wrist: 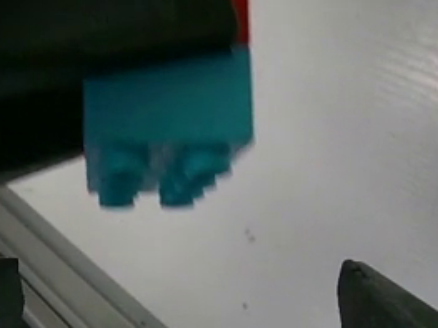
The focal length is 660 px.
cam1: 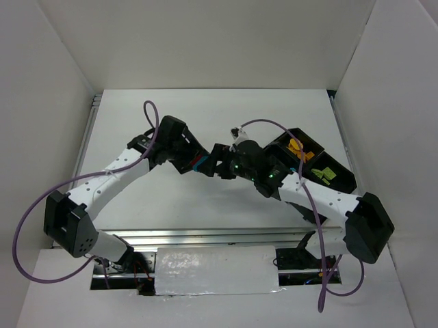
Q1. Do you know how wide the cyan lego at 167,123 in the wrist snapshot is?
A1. 3.1 centimeters

